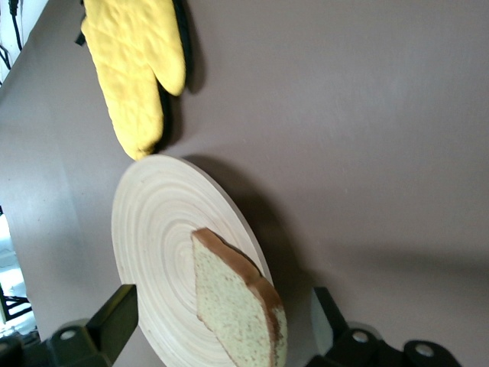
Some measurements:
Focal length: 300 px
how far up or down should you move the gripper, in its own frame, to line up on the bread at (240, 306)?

down by 2.4 inches

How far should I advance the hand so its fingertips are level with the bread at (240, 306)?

3.8 inches

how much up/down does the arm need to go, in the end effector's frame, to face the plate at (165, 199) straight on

up by 0.7 inches

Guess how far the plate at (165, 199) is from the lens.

14.8 inches

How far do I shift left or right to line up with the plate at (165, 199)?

left by 3.5 inches

